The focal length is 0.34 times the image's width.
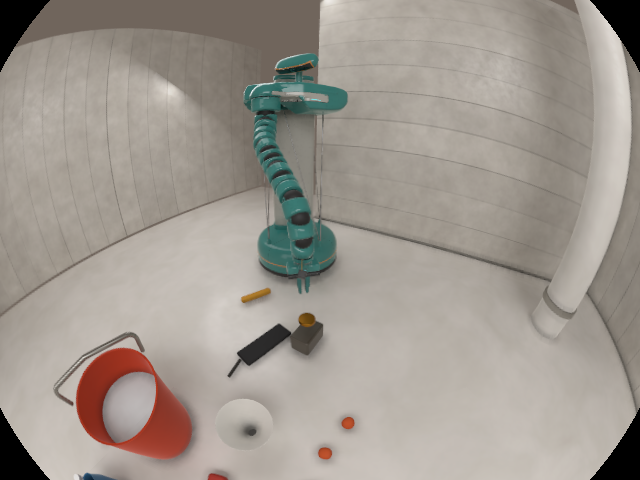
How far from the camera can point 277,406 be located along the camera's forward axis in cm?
61.9

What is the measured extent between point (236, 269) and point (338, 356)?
2.938 ft

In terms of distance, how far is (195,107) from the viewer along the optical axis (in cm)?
207.0

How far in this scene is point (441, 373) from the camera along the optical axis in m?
0.713

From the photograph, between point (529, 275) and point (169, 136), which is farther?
point (169, 136)

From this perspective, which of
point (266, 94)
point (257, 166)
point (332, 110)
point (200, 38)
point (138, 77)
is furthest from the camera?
point (257, 166)

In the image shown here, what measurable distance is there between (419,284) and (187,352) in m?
1.362

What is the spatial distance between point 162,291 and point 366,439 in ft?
4.445

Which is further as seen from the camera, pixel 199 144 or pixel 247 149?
pixel 247 149

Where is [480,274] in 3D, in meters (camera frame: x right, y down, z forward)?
(1.239, 0.266, 1.350)

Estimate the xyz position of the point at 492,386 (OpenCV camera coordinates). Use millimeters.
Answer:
(760, 646, 587)

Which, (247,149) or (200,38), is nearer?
(200,38)

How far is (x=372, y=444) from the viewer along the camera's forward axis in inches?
19.05

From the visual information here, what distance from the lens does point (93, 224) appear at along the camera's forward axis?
1367mm

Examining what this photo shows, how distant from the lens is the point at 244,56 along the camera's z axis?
2.316m

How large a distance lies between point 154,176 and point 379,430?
2.882 m

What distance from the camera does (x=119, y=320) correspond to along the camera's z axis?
0.826 metres

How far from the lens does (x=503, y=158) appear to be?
1.158 meters

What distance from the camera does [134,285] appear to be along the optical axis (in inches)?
43.85

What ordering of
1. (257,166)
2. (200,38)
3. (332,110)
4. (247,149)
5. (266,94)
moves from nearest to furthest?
(266,94) → (332,110) → (200,38) → (247,149) → (257,166)

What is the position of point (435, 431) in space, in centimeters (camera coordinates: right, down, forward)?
(41.5, 68.8, 48.6)

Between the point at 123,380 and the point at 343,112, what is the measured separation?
221.8 centimetres

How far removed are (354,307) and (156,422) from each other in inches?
40.06
